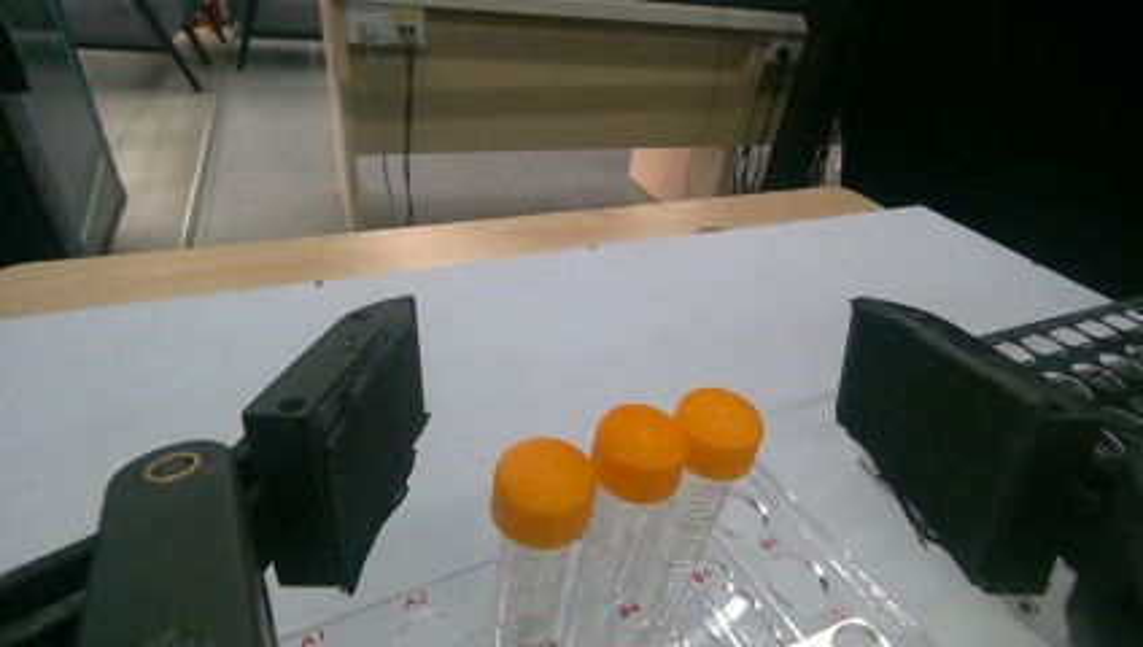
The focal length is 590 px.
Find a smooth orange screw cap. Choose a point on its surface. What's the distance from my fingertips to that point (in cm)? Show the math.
Where the fingertips would meet: at (624, 356), depth ≈ 11.2 cm
Smooth orange screw cap: at (715, 413), depth ≈ 13.7 cm
Ahead = object depth - fingertip depth = 13.7 - 11.2 = 2.5 cm
Right of the fingertips ≈ 2.4 cm
Down from the fingertips ≈ 1.5 cm
Total distance = sqrt(ahead^2 + right^2 + down^2) = sqrt(2.5^2 + 2.4^2 + 1.5^2) = 3.8 cm
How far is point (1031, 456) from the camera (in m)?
0.068
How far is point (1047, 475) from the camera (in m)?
0.068
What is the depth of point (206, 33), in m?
3.405
